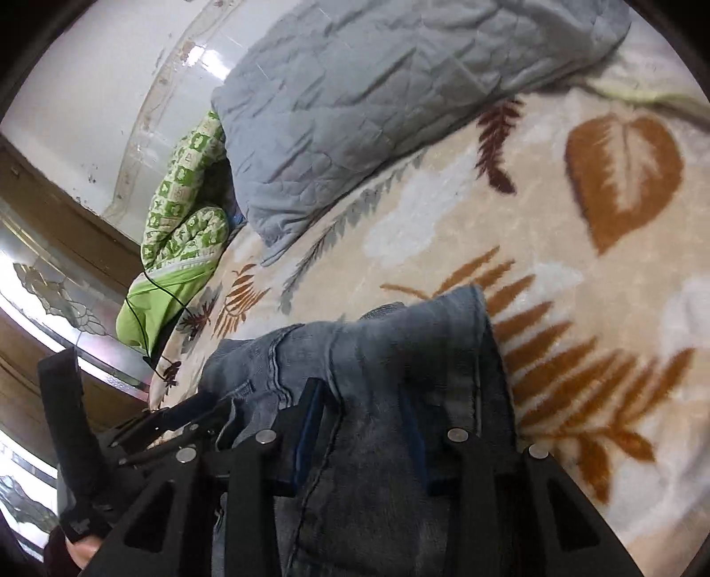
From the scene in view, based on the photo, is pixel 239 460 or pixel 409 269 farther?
pixel 409 269

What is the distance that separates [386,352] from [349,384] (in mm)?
26

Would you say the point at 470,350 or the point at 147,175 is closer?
the point at 470,350

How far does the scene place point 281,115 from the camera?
251 mm

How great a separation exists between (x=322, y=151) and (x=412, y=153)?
9.5 centimetres

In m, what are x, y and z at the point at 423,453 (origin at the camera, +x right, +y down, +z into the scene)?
(0.019, 0.042, 0.073)

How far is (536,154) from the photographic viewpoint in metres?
0.147

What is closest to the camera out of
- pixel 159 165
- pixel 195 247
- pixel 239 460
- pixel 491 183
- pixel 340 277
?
pixel 239 460

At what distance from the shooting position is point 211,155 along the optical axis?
0.429 m

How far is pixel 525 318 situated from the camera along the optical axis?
11.7 centimetres

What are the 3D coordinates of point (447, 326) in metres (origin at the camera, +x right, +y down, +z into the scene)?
(0.038, 0.006, 0.114)

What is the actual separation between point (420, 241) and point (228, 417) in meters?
0.197

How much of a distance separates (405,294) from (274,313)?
16.5 cm

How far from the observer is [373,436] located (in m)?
0.123

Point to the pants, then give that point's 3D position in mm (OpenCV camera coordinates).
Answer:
(391,355), at (14, 19, 121)

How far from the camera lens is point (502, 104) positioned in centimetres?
18.7

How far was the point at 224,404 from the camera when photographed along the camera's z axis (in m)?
0.187

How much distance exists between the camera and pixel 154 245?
1.517ft
